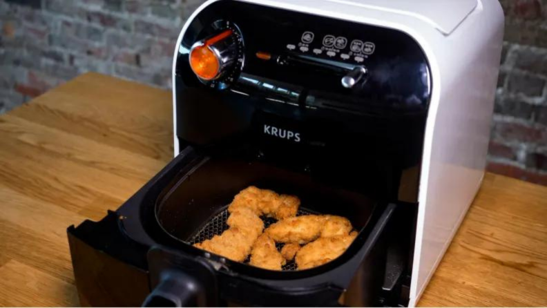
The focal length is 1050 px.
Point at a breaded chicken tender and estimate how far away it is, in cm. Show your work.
Pixel: (309, 228)
Edges: (265, 231), (351, 224)
Span in pixels = sqrt((351 - 265)**2 + (231 - 224)**2) = 86 px
Physical span ~ 8.1 cm
Depth = focal length * physical span / span in pixels = 1050 * 8.1 / 86 = 98.9 cm
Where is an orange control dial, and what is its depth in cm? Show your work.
Pixel: (208, 56)
Edges: (199, 77), (226, 30)
Span in pixels = sqrt((226 - 199)**2 + (77 - 30)**2) = 54 px
Physical span ~ 5.0 cm
Depth = focal length * physical span / span in pixels = 1050 * 5.0 / 54 = 97.2 cm
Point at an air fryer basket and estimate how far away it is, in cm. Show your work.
Pixel: (236, 280)
Edges: (118, 212), (385, 257)
Span in pixels = sqrt((385 - 118)**2 + (257 - 212)**2) = 271 px
Physical span ~ 23.4 cm
Depth = focal length * physical span / span in pixels = 1050 * 23.4 / 271 = 90.7 cm
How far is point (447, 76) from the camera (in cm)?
91.8
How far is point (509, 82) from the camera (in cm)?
130.8
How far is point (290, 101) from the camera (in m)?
0.949
